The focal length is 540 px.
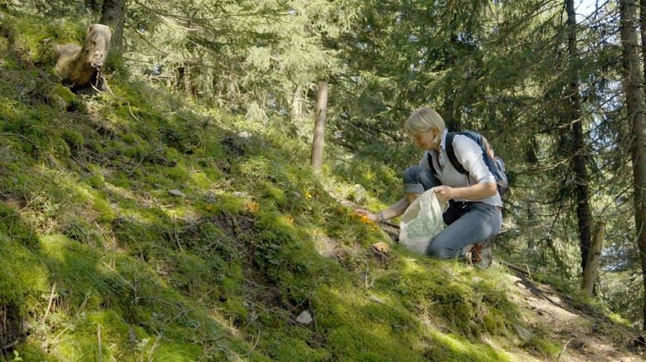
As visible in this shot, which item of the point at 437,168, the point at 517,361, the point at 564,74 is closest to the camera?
the point at 517,361

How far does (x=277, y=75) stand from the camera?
1345 centimetres

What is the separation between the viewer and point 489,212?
5688mm

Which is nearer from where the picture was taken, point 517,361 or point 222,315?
point 222,315

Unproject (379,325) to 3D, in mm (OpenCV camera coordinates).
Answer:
(441, 1117, 4191)

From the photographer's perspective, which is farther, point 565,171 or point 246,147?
point 565,171

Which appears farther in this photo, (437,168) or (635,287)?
(635,287)

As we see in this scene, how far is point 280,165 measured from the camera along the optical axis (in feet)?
20.8

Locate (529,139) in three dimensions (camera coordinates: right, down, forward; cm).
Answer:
(399, -79, 1045)

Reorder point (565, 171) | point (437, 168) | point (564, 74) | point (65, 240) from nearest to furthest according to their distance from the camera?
point (65, 240) < point (437, 168) < point (564, 74) < point (565, 171)

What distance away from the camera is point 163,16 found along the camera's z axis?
8.38 metres

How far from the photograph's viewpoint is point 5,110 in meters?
4.55

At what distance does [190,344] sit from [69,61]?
13.6ft

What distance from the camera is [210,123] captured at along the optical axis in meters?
7.23

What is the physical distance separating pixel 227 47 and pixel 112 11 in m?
4.59

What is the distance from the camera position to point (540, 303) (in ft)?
20.4

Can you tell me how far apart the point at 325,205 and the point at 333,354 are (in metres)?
2.41

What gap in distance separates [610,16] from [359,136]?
10268 millimetres

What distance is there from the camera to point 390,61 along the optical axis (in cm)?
1353

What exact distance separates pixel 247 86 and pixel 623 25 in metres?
9.17

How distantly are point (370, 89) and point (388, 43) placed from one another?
2.09 meters

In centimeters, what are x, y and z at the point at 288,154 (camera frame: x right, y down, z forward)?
(-49, -37, 775)

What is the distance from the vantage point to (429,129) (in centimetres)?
545
